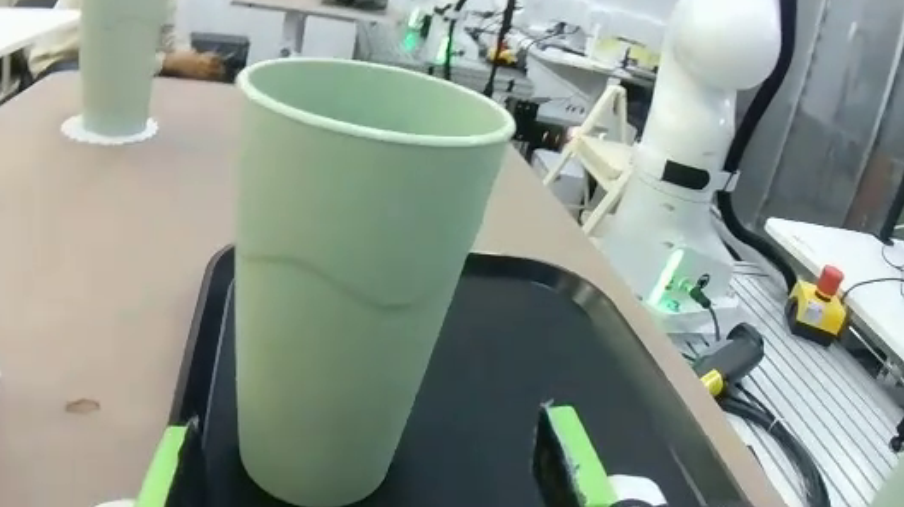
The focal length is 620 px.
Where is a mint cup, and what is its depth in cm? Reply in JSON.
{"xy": [371, 164], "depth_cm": 15.5}
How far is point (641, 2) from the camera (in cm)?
198.4
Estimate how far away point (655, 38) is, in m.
2.02
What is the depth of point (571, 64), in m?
2.13
